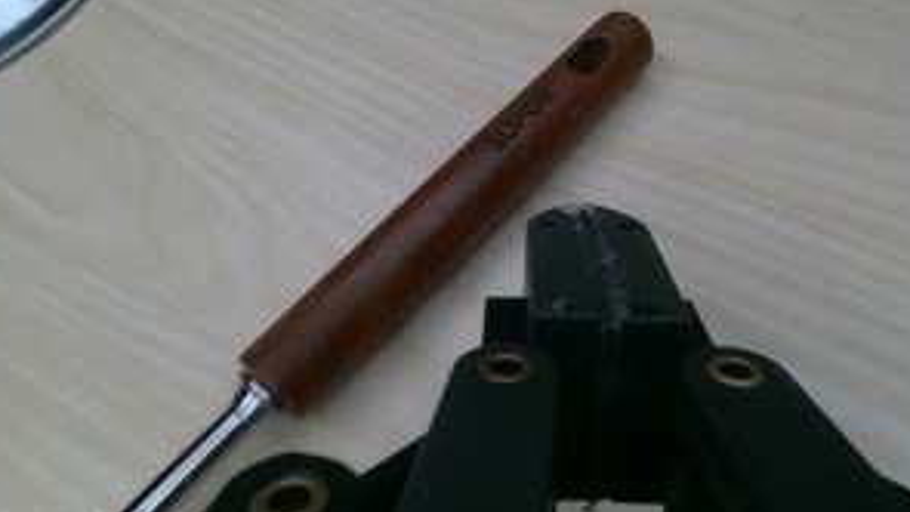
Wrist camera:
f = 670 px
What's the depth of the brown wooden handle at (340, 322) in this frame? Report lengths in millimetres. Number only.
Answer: 131
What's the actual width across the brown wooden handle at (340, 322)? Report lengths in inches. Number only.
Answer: 0.7
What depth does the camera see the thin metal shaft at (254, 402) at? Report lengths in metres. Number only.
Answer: 0.134
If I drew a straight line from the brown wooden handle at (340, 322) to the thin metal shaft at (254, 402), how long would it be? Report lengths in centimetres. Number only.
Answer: 2.5
